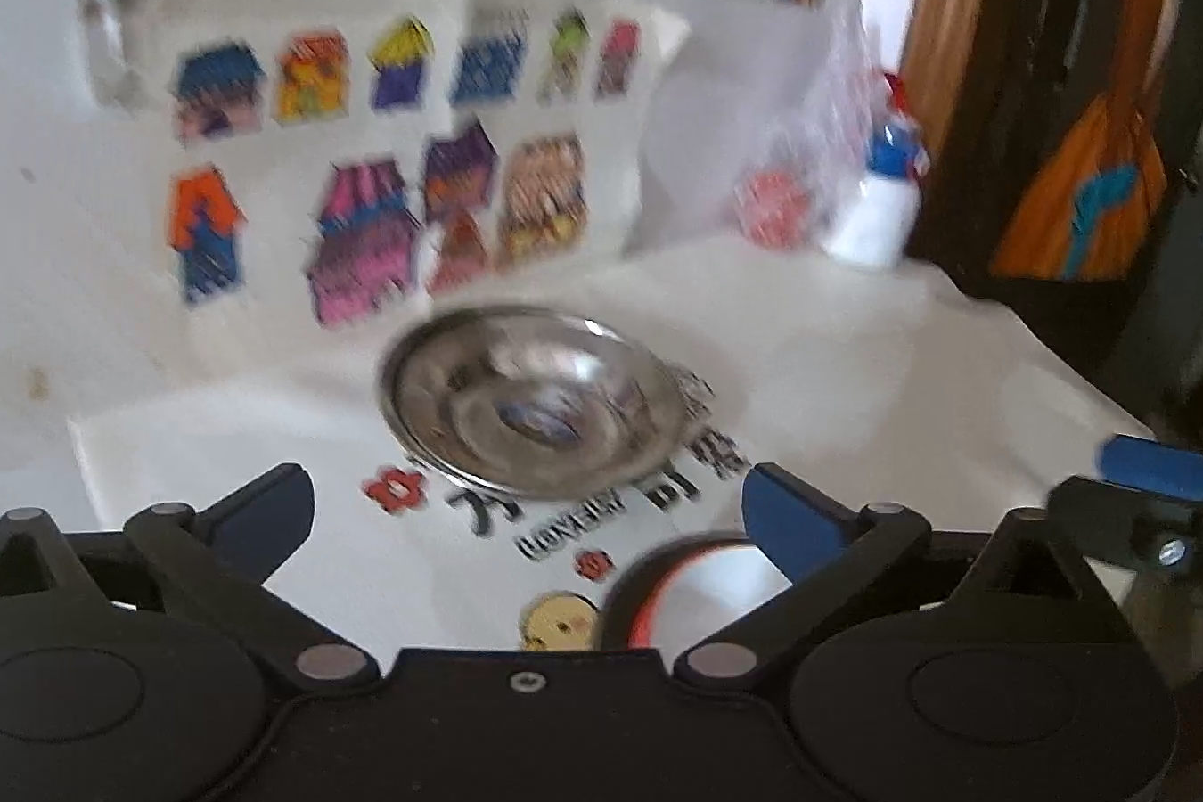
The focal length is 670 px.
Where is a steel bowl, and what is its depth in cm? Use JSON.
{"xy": [518, 401], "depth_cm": 39.0}
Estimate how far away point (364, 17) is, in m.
0.327
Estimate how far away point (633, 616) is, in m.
0.225
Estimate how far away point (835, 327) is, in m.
0.519
